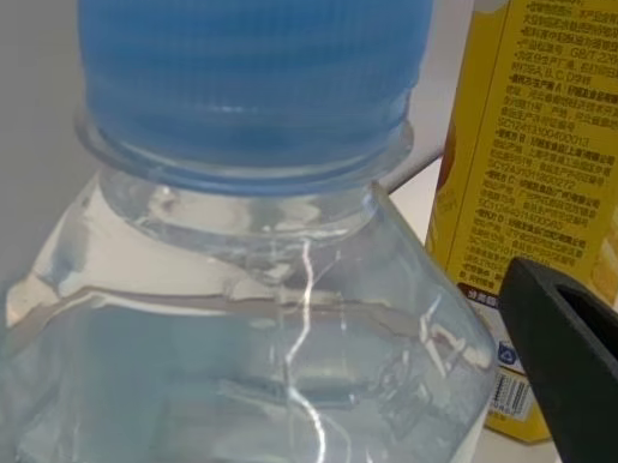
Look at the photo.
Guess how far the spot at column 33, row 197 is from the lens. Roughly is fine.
Approximately 21cm.

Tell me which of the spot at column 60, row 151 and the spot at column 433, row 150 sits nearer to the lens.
The spot at column 60, row 151.

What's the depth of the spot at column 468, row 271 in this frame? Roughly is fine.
Approximately 25cm.

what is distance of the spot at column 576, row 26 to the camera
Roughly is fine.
Approximately 21cm.

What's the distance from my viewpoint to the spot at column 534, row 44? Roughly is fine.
Approximately 22cm.

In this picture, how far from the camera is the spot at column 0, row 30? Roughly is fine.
Approximately 18cm.

